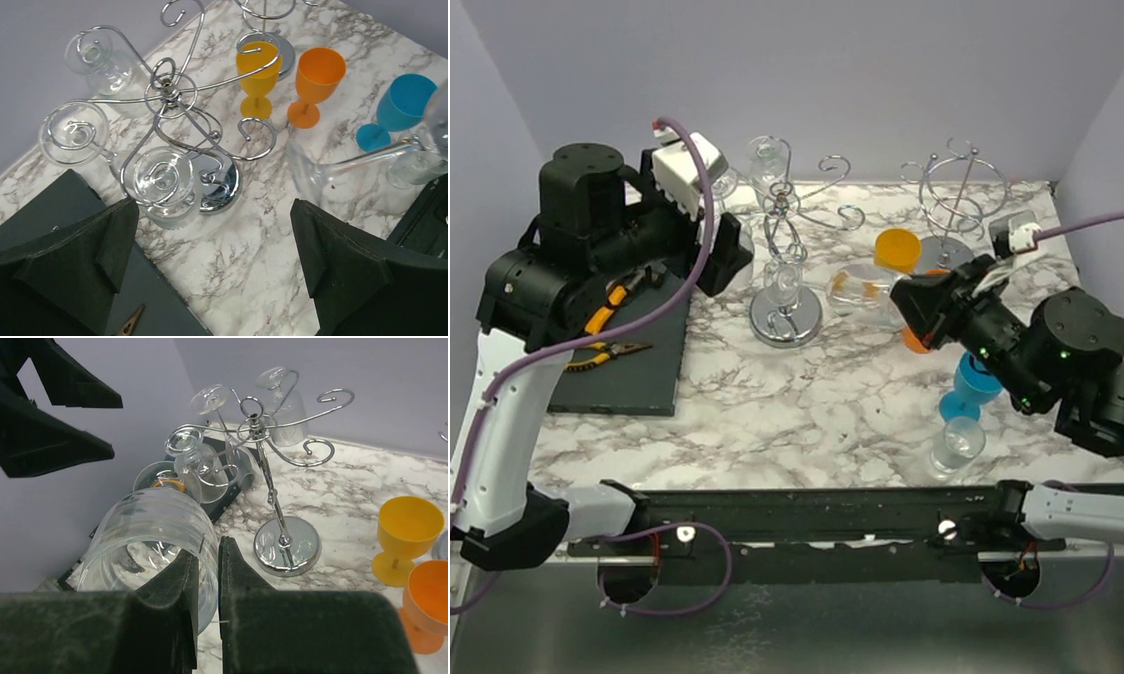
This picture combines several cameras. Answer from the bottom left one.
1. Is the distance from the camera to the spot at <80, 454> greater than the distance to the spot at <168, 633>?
Yep
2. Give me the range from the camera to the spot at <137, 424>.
84.2 cm
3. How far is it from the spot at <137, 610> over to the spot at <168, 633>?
1.4 cm
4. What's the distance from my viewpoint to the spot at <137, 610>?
4.0 cm
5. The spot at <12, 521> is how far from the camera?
65.1 cm
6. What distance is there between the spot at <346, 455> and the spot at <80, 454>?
67.6 cm
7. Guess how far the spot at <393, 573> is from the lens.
50.9 cm
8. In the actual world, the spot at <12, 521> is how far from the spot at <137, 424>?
42.3 cm
